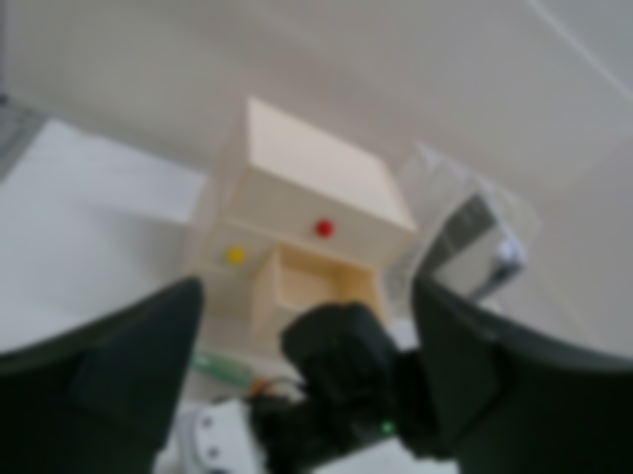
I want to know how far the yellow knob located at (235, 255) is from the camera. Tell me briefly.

It's 457mm away.

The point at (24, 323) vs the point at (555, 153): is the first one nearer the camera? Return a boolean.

True

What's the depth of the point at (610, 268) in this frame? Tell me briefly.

844mm or so.

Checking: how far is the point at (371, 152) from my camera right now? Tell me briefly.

Maybe 809mm.

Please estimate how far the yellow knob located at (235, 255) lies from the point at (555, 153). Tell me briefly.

About 800mm, straight-line.

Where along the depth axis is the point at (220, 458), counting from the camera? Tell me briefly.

Looks like 261mm.

